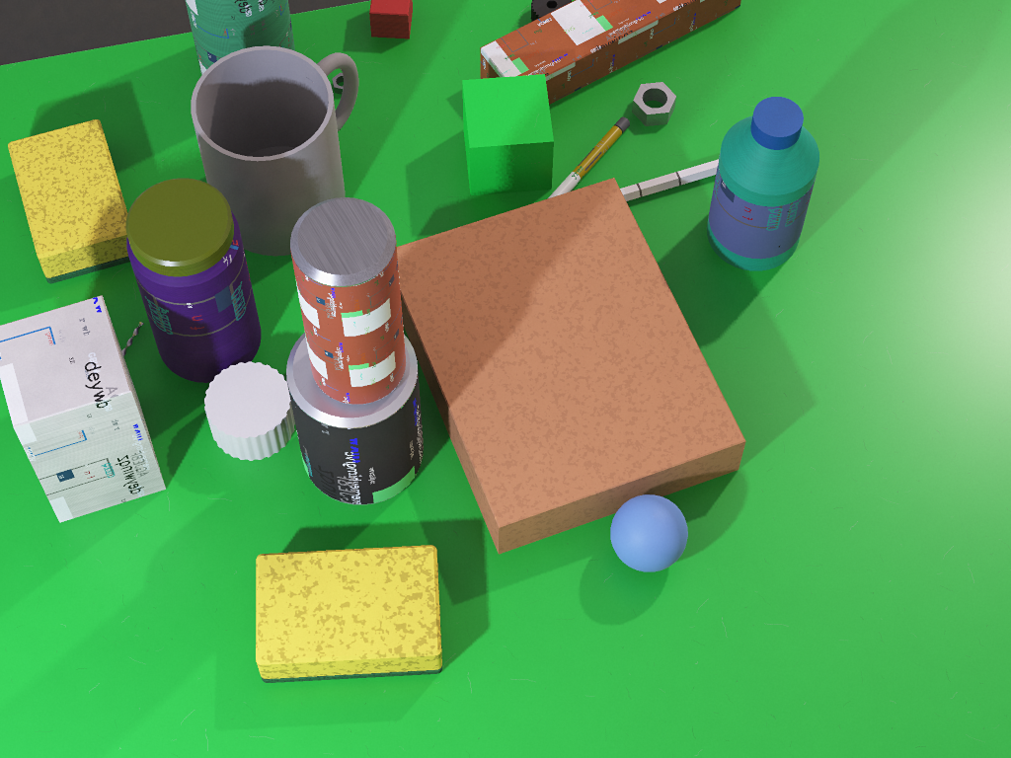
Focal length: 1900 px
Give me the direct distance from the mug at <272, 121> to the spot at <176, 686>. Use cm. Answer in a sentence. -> My estimate is 37.9 centimeters.
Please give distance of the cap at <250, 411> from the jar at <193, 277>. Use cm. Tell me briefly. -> Roughly 10.3 centimeters.
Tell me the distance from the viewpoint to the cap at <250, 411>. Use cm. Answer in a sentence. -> It's about 114.1 centimeters away.
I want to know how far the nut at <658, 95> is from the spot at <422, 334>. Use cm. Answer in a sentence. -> The distance is about 26.1 centimeters.
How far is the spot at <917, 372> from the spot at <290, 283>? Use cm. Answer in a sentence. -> They're about 40.3 centimeters apart.
